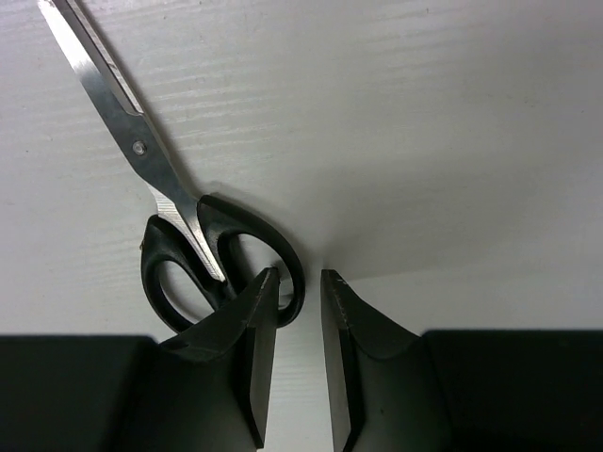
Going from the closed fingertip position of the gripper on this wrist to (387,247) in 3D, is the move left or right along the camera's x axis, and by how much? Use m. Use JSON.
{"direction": "right", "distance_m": 0.034}

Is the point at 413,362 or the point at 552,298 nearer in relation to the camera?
the point at 413,362

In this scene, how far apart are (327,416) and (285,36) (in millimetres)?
177

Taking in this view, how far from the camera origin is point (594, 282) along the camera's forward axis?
0.474 feet

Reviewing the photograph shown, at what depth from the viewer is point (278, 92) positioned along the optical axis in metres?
0.119

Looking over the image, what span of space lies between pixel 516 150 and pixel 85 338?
5.22 inches

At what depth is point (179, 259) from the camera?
0.457ft

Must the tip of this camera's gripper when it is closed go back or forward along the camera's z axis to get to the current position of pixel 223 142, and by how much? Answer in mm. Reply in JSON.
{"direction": "back", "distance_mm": 22}

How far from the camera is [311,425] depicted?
0.644ft

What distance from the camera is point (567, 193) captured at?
12.8 centimetres

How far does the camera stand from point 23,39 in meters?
0.115

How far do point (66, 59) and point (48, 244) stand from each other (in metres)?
0.075

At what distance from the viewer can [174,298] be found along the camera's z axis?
0.159 metres

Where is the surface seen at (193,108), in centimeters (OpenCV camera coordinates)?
(-3.5, -3.8, 12.2)

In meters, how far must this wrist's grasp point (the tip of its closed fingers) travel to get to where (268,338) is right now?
0.028

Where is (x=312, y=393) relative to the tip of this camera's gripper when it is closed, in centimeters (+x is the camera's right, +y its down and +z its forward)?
(0.7, 6.3, 3.5)

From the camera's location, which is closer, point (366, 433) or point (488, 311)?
point (366, 433)

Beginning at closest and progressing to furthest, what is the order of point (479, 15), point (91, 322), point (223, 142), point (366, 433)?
point (366, 433) → point (479, 15) → point (223, 142) → point (91, 322)

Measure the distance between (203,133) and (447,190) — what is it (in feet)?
0.285

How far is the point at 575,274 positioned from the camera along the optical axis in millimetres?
144

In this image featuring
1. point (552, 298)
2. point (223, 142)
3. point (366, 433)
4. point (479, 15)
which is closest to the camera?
point (366, 433)

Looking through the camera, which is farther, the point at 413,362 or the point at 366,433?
the point at 366,433

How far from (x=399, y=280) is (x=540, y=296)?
58 millimetres

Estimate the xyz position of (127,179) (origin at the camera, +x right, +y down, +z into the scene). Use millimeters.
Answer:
(-63, -17, 136)

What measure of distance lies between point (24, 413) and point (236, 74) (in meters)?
0.107

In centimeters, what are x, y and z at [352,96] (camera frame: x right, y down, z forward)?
(1.7, -4.1, 11.8)

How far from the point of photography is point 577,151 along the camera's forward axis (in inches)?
4.78
